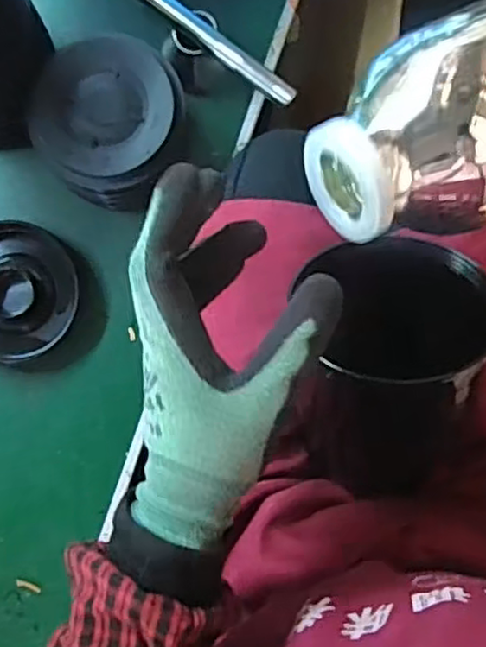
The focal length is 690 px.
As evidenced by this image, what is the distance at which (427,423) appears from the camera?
0.499m

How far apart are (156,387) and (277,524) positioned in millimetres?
202

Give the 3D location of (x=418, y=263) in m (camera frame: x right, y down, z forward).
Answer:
(0.124, -0.043, 0.502)

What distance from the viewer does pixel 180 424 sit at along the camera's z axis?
317mm

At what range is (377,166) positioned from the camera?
0.310 meters

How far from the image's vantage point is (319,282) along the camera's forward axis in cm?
31.0

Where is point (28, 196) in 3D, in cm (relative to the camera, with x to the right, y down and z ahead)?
(-20.1, -11.9, 63.3)

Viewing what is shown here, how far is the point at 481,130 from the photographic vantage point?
1.067 ft

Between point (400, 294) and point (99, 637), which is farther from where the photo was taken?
point (400, 294)

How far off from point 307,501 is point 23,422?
26.0 cm

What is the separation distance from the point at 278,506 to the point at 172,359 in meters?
0.214

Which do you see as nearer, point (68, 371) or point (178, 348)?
point (178, 348)

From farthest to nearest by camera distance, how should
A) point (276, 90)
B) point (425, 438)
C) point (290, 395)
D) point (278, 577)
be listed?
point (276, 90) → point (425, 438) → point (278, 577) → point (290, 395)

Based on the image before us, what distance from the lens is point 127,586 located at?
312mm

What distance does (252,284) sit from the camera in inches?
20.51

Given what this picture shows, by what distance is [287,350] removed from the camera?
305 millimetres

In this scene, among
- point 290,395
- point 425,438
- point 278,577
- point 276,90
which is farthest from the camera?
point 276,90

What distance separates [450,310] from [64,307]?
1.068 feet

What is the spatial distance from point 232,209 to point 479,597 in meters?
0.304

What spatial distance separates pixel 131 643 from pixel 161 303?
163 mm

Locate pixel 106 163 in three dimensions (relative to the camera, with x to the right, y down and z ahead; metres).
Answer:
(-0.107, -0.125, 0.532)

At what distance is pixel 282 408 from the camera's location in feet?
1.016

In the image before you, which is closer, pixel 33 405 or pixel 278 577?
pixel 278 577
